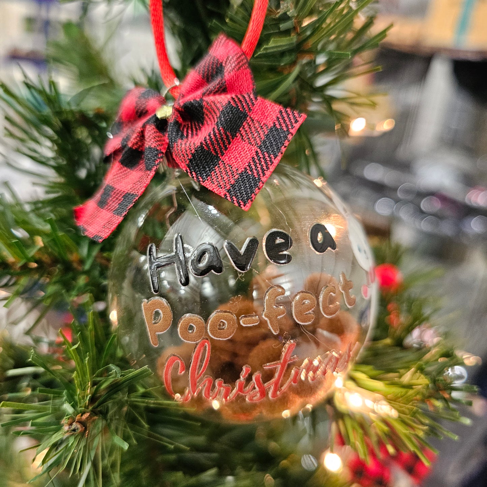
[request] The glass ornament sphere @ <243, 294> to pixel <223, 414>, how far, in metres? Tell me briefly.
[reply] Straight-line distance, the glass ornament sphere @ <243, 294> to pixel <223, 414>: 0.043 m.
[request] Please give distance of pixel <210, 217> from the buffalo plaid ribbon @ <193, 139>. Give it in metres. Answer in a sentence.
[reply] A straight line from pixel <210, 217> to the buffalo plaid ribbon @ <193, 139> would be 0.024 m long.
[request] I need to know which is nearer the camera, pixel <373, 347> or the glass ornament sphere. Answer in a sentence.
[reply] Pixel <373, 347> and the glass ornament sphere differ in depth, and the closer of them is the glass ornament sphere.
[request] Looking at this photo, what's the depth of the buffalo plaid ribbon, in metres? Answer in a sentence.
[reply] In camera coordinates, the buffalo plaid ribbon has a depth of 0.164 m.
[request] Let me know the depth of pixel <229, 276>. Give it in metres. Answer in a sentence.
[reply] As far as I can tell, pixel <229, 276> is 0.157 m from the camera.
